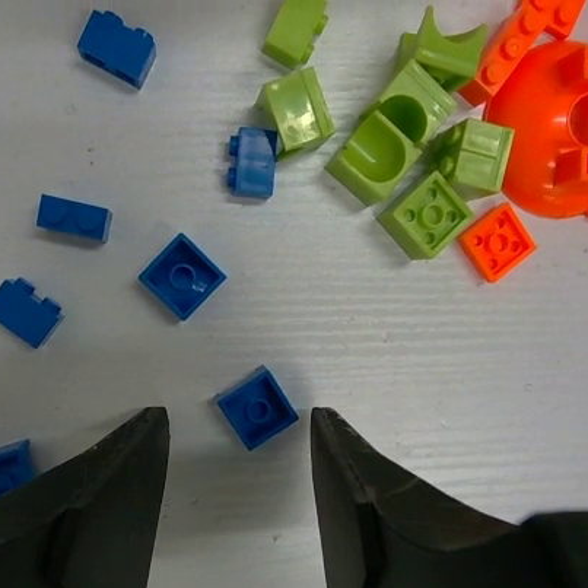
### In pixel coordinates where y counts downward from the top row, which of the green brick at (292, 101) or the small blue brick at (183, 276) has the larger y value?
the small blue brick

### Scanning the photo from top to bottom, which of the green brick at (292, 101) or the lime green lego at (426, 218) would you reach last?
the lime green lego

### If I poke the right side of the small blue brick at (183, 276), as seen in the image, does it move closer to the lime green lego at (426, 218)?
no

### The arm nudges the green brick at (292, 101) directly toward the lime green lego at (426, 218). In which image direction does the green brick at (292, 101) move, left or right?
right

